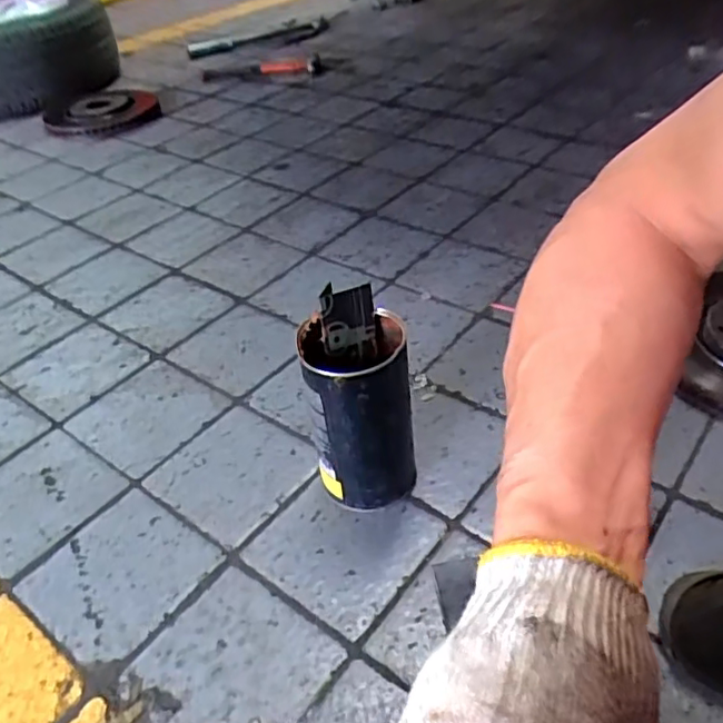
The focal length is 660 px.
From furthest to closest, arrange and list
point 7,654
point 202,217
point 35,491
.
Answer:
point 202,217
point 35,491
point 7,654

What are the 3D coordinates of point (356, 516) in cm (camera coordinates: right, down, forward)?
(-0.5, 15.3, 64.9)

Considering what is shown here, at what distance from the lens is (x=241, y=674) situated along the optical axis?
0.544 metres

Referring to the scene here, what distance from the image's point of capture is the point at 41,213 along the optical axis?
1.245m

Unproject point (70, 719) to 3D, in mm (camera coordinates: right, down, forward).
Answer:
(-233, 286, 528)

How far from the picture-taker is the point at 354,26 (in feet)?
6.206

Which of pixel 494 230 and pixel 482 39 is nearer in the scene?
pixel 494 230

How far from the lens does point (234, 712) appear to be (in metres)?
0.519

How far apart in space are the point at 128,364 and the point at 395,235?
0.459 m

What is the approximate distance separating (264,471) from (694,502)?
432 mm

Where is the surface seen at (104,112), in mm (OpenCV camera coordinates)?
(-614, -593, 1571)

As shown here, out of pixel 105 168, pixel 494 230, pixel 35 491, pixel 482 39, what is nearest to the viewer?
pixel 35 491

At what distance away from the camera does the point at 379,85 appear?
1.570 meters

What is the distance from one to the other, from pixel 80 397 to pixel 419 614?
520 millimetres

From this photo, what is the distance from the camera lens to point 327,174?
50.06 inches

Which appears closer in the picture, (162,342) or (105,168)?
(162,342)

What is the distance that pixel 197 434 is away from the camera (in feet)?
2.515

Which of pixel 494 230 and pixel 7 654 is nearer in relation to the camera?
pixel 7 654

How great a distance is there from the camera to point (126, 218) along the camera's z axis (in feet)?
3.862

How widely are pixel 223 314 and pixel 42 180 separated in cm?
71.8

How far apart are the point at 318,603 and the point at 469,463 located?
21.6 cm

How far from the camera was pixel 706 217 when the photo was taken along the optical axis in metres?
0.302

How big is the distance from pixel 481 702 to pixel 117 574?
0.522m
